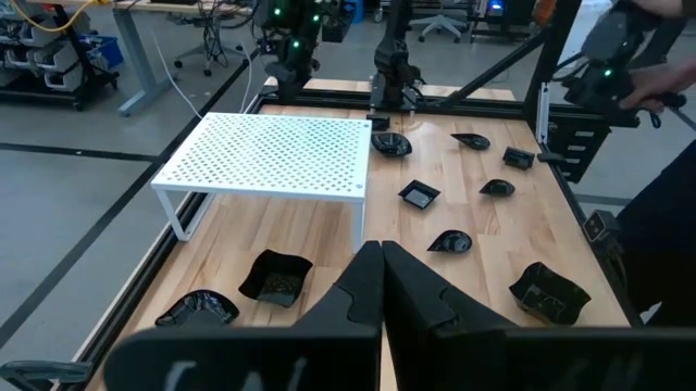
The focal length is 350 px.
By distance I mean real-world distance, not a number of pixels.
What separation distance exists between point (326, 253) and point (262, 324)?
0.512ft

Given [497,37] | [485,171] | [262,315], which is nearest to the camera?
[262,315]

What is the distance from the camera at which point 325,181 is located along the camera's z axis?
1.742 feet

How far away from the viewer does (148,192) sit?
196.0 cm

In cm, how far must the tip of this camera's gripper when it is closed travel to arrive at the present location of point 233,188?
44.9

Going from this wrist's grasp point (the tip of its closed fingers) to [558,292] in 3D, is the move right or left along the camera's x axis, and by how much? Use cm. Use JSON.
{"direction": "right", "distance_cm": 29.2}

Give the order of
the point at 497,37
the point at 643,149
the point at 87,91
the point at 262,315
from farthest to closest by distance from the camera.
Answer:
the point at 497,37 > the point at 87,91 > the point at 643,149 > the point at 262,315

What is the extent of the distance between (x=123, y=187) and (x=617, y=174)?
2.98 metres

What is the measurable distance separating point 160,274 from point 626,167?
8.843 feet

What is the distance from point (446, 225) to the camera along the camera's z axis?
2.140ft

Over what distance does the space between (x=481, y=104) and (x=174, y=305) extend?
2.872 feet

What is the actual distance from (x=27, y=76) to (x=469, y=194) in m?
3.59

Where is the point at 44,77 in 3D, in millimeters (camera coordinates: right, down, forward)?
(-2271, -898, 2578)

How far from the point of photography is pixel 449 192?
2.368 ft

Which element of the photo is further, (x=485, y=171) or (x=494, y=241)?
(x=485, y=171)

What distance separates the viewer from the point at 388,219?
2.174 ft

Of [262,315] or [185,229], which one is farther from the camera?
[185,229]

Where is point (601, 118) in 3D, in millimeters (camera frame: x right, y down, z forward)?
(665, -212, 923)

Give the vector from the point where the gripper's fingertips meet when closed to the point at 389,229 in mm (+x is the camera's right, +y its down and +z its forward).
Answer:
(61, 37, 534)

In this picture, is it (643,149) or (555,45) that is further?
(643,149)

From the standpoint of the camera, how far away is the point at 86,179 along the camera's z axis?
204.2 centimetres

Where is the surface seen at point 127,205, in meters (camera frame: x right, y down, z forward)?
(-1.202, 0.038, 1.882)

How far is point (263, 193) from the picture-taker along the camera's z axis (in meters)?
0.52

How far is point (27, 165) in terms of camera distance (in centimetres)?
213.1

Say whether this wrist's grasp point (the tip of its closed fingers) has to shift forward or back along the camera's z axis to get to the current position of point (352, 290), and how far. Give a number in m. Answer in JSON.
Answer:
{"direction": "back", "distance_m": 0.037}

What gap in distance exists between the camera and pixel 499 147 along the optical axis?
851 millimetres

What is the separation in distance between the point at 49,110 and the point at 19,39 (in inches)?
19.02
